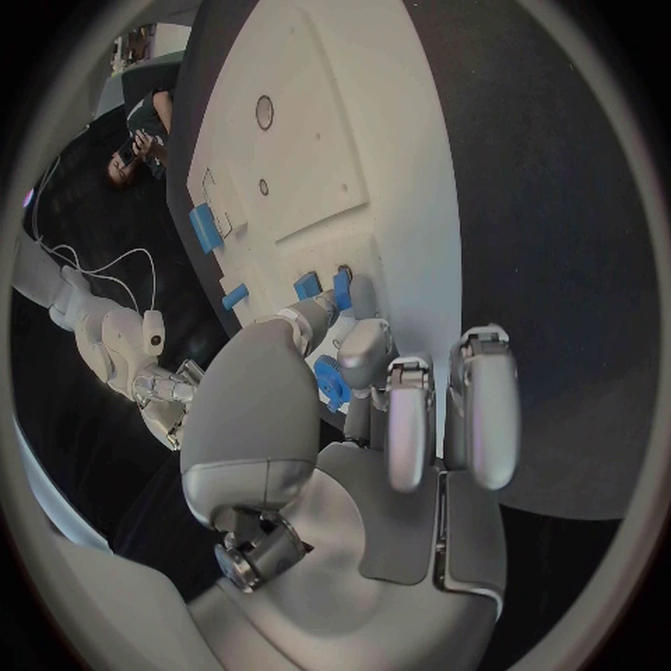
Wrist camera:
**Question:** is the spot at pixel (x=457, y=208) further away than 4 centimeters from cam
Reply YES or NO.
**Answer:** YES

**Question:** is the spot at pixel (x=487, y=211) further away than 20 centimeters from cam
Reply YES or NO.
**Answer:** NO

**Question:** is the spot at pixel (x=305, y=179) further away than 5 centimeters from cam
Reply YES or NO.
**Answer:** YES

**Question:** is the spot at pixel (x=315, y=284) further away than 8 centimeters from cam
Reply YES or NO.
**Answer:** YES

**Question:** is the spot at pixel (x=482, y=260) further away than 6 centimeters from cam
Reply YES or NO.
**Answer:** YES

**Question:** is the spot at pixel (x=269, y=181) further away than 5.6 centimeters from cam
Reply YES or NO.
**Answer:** YES

